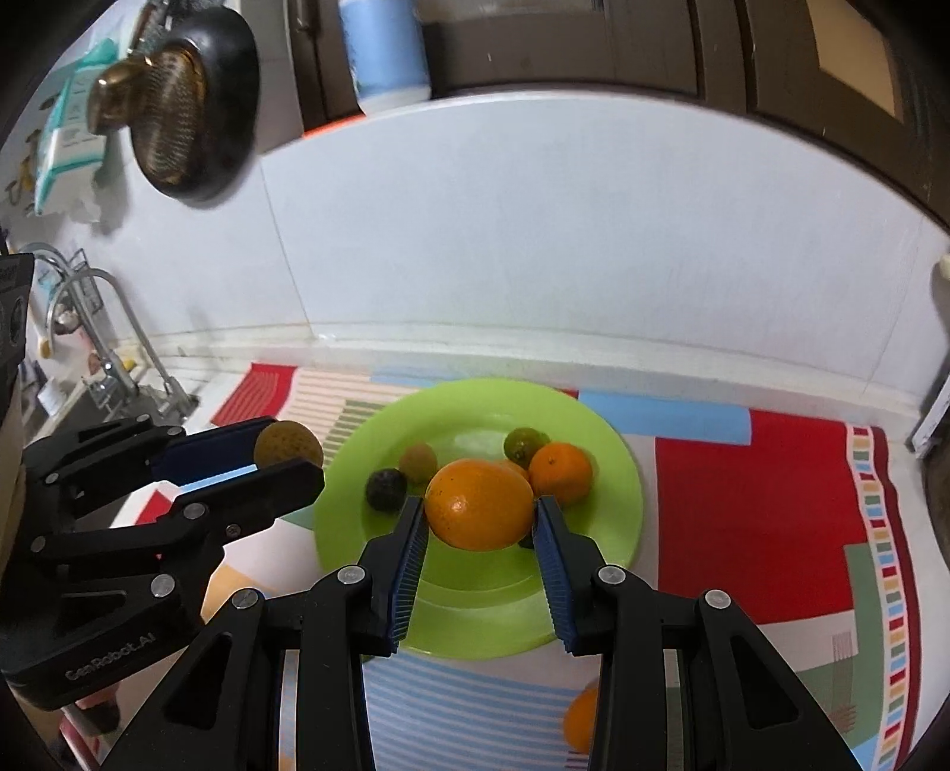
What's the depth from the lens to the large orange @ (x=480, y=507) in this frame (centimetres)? 10
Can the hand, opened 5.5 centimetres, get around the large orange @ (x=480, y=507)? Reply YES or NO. YES
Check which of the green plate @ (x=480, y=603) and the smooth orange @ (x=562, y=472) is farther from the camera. smooth orange
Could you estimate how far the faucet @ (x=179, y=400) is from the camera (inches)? 14
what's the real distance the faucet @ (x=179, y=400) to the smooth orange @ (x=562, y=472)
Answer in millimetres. 481
